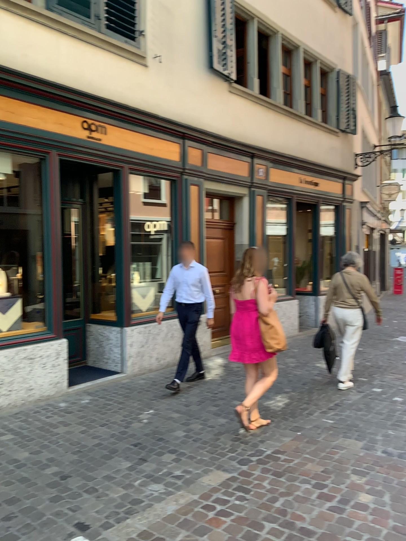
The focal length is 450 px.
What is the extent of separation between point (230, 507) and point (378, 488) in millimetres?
1030

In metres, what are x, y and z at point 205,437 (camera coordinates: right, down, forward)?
(0.01, 1.48, 3.98)

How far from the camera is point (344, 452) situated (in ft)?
11.9

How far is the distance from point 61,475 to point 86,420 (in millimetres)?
1056

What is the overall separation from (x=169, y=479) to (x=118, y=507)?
0.46 metres

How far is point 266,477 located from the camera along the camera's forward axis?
3225mm

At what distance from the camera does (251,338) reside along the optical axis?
4.02 meters

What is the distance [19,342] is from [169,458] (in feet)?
7.56

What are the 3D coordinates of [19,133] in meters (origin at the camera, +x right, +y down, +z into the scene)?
(-1.91, -1.40, 4.67)

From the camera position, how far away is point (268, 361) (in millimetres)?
4152

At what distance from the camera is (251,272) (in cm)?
413

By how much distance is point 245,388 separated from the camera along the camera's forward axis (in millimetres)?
4293

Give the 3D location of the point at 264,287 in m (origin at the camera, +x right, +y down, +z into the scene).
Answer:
(0.54, 0.17, 4.05)

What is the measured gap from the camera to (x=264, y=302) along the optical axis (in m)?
4.04

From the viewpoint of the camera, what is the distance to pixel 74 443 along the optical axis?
12.5ft

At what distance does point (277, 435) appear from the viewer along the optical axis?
157 inches
